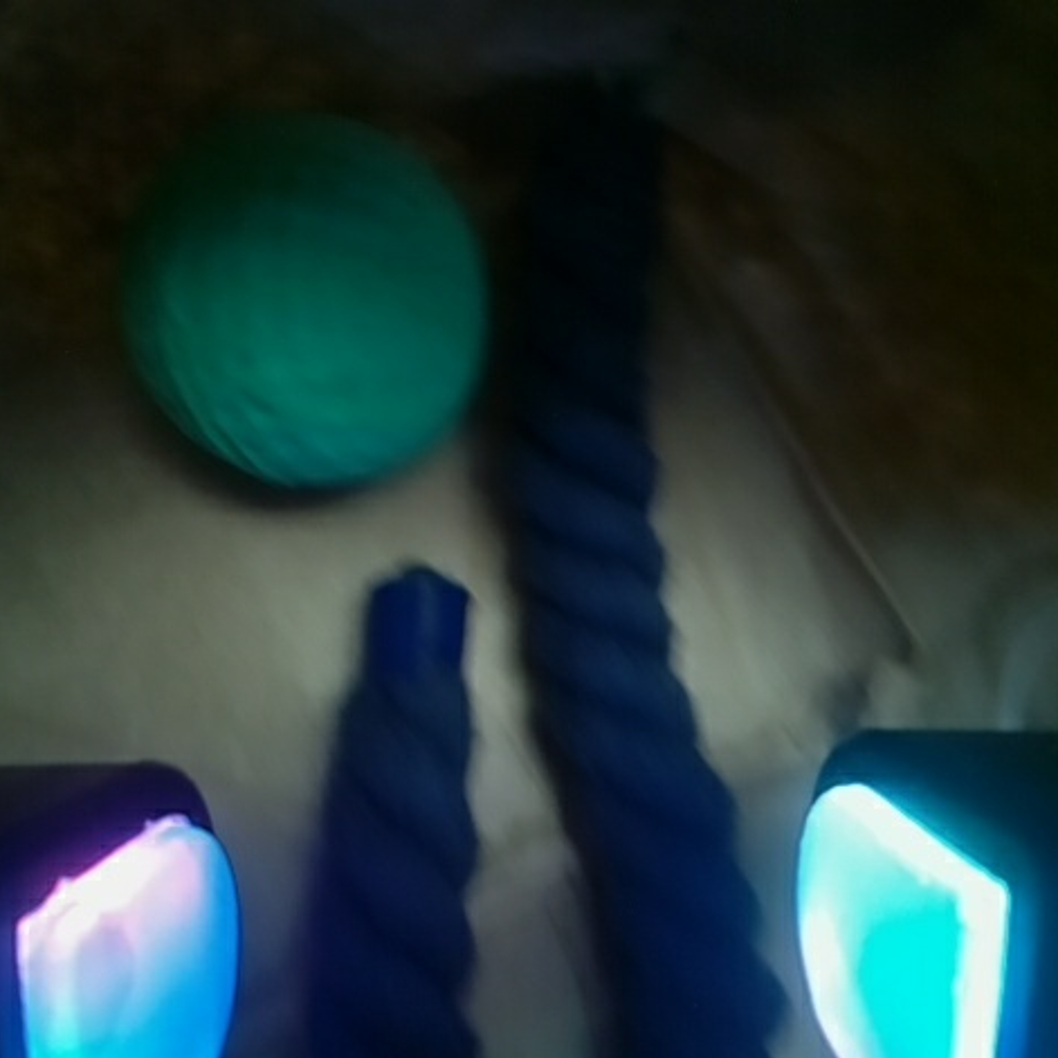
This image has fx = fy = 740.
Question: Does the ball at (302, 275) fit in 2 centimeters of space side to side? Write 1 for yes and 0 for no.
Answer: 0

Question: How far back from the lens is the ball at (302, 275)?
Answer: 3 inches

